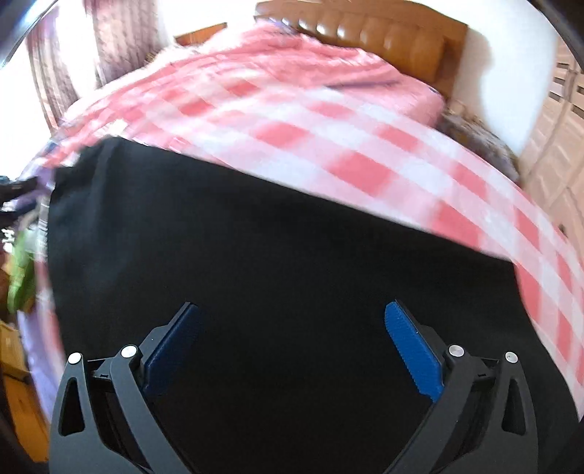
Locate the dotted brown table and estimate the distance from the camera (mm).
The camera can't see the dotted brown table from here.
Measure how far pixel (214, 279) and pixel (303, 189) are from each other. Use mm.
112 mm
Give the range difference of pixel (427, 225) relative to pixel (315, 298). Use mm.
43 mm.
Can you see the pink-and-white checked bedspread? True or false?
true
